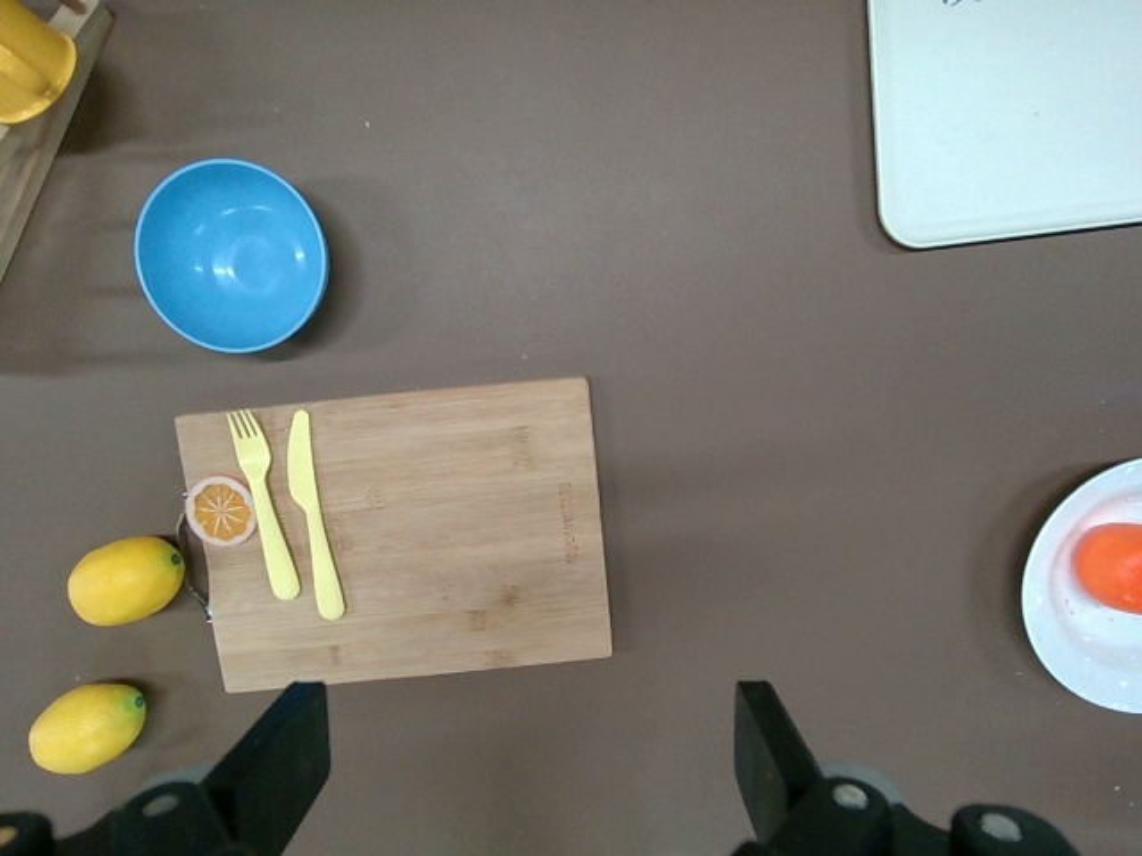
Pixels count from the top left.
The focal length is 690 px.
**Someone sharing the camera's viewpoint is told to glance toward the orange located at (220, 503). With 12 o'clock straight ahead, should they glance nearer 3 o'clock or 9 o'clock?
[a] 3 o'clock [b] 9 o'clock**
[b] 9 o'clock

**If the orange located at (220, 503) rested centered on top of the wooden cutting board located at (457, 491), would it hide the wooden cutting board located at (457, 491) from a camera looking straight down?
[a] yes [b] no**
[b] no

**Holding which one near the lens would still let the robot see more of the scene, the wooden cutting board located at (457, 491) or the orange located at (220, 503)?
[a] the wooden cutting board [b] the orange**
[b] the orange

